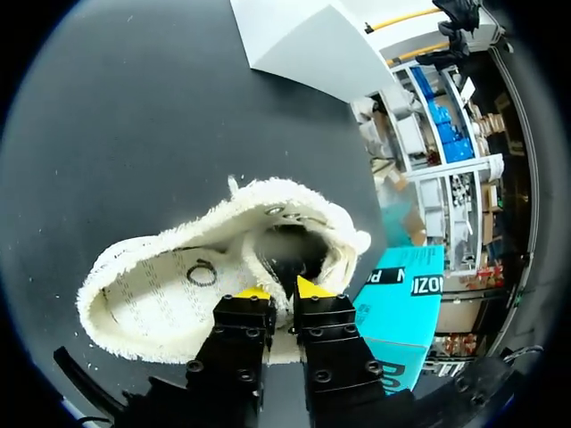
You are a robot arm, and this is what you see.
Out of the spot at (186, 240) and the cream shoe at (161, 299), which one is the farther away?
The cream shoe at (161, 299) is further.
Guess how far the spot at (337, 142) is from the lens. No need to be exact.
Roughly 32 cm from the viewpoint.
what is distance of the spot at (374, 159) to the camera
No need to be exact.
About 142 cm from the camera.
